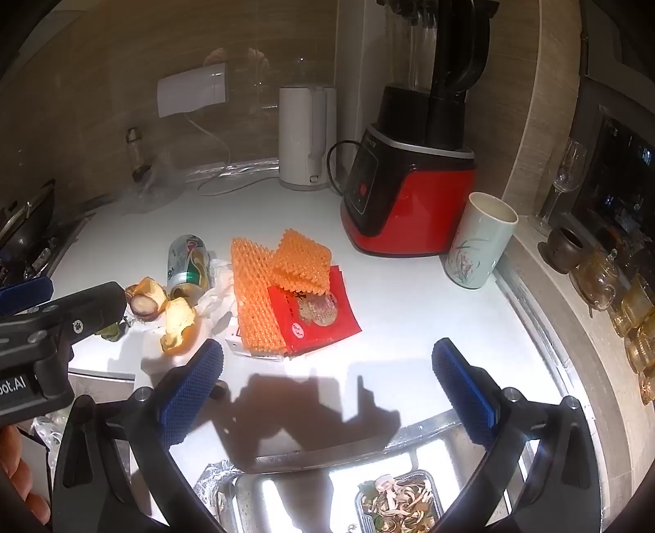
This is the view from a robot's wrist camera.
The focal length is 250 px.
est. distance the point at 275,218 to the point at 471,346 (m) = 0.419
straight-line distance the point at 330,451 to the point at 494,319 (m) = 0.303
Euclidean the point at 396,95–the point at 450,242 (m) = 0.261
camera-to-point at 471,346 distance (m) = 0.295
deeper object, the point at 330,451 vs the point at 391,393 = point at 391,393
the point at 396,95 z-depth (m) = 0.291
